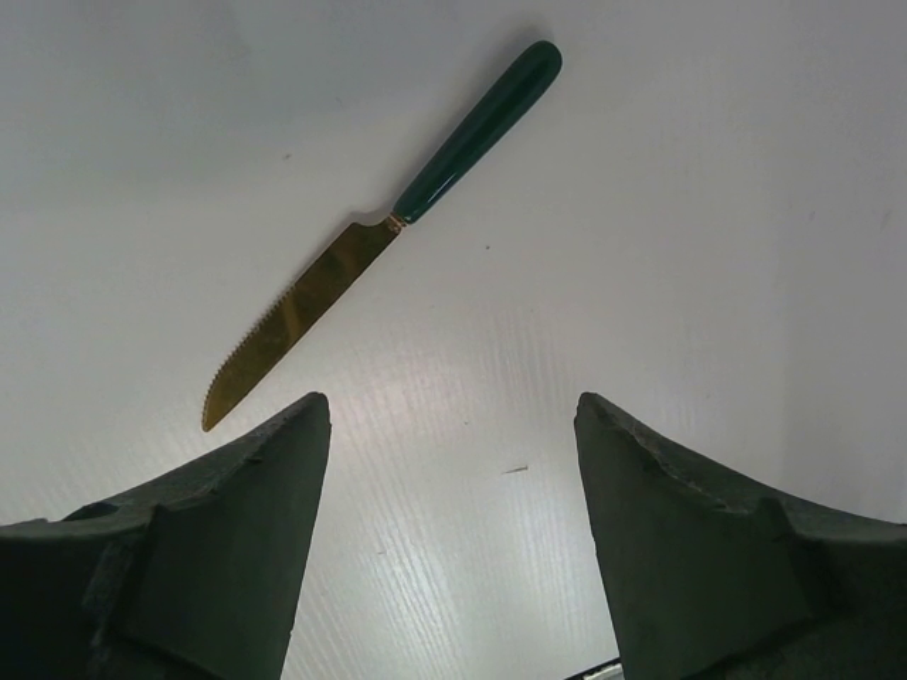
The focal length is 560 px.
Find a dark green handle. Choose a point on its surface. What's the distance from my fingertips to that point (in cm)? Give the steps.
Where the fingertips would meet: pixel (450, 402), depth: about 14.9 cm
Dark green handle: pixel (530, 74), depth: about 19.5 cm
Forward = object depth - fingertip depth = 19.5 - 14.9 = 4.6 cm
Right of the fingertips: about 2.8 cm
Down from the fingertips: about -11.1 cm
Distance = sqrt(forward^2 + right^2 + down^2) = sqrt(4.6^2 + 2.8^2 + (-11.1)^2) = 12.3 cm
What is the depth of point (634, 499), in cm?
10.1
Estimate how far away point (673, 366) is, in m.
0.28
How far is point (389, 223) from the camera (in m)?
0.20
